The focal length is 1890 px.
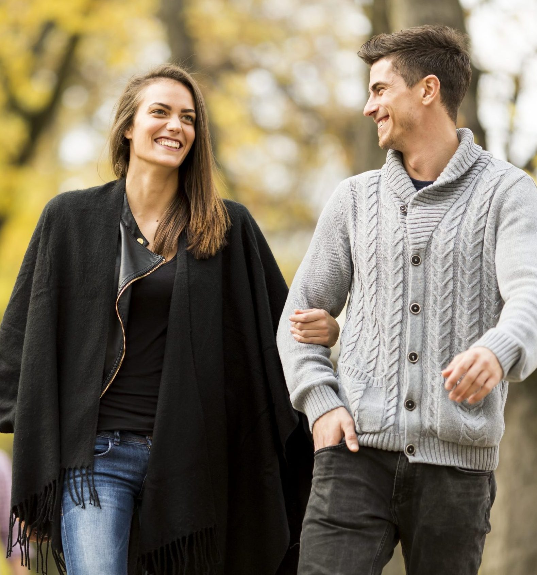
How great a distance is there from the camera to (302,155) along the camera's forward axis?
29062 mm

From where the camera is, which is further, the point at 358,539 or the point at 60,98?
the point at 60,98

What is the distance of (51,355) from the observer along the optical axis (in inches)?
301

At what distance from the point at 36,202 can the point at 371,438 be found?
19145mm

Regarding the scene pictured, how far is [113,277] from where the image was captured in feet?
25.6

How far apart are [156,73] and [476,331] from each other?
8.66ft

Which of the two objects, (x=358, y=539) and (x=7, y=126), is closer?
(x=358, y=539)

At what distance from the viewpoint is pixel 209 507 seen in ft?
25.5

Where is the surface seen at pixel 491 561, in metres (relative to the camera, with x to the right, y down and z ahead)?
(1.62, 1.99, 13.74)

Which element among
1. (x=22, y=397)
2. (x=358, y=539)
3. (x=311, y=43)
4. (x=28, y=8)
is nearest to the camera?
(x=358, y=539)

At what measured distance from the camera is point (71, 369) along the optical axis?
25.3 ft

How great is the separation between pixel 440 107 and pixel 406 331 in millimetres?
964

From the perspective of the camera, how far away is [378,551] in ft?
21.3

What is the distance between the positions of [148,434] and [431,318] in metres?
1.61

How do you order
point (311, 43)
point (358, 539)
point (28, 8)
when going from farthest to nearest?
point (311, 43)
point (28, 8)
point (358, 539)

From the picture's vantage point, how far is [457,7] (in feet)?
42.5

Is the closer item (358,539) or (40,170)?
(358,539)

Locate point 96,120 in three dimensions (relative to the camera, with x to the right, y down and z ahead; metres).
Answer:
(-2.73, -2.64, 30.02)

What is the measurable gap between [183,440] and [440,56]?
6.13 ft

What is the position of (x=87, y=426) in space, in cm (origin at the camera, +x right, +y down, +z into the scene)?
(-71, 55, 745)

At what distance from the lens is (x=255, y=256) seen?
8.38 metres

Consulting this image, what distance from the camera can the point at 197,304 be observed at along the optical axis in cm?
793

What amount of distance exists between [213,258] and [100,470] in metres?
1.19
